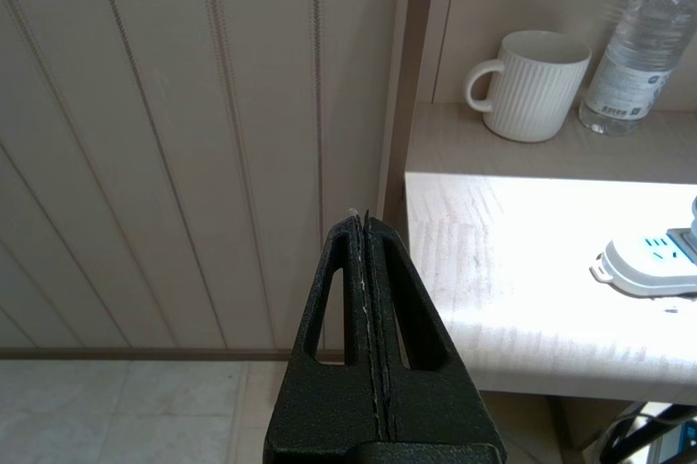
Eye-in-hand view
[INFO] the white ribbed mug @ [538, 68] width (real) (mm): 106
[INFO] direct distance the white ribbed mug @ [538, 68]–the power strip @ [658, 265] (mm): 224
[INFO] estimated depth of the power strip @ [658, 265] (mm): 344
